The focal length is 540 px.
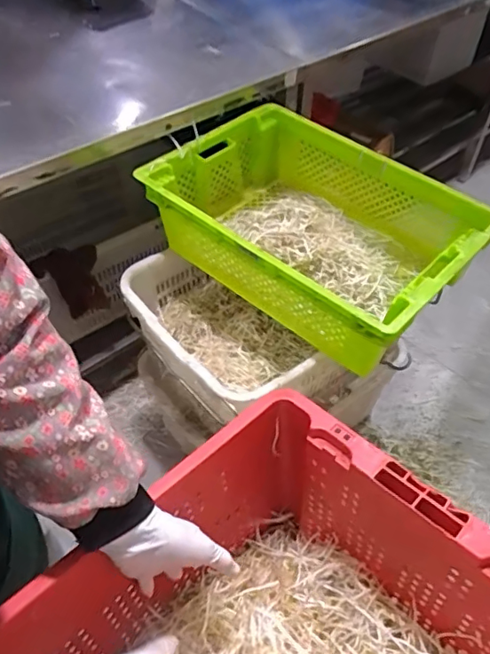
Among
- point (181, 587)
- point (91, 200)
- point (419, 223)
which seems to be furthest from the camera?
point (91, 200)

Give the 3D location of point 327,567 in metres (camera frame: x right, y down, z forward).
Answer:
(0.100, 0.293, 0.632)

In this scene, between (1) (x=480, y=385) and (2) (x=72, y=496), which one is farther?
(1) (x=480, y=385)

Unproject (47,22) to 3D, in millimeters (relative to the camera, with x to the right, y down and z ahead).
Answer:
(-473, -731, 1373)

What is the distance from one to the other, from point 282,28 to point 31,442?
1826 millimetres

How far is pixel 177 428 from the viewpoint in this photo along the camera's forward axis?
1.23 metres

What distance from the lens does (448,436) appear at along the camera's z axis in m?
1.55

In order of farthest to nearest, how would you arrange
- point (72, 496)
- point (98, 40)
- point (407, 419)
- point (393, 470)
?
point (407, 419)
point (98, 40)
point (393, 470)
point (72, 496)

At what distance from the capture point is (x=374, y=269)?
1.14 meters

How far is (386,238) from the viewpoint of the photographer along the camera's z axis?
1225 millimetres

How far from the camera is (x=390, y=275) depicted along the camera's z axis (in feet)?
3.76

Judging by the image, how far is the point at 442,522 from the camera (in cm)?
47.0

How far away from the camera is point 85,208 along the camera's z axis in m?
1.86

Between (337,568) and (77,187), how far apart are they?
5.175 feet

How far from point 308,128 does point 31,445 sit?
102.1 cm

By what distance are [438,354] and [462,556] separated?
4.588 feet

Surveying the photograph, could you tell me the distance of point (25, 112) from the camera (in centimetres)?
113.3

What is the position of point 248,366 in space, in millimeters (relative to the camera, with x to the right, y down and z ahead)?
(9, 82, 1115)

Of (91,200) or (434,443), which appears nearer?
(434,443)

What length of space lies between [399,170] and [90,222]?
111.7 cm

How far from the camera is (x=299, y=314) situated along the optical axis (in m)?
0.98

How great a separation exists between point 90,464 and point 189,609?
28.9cm
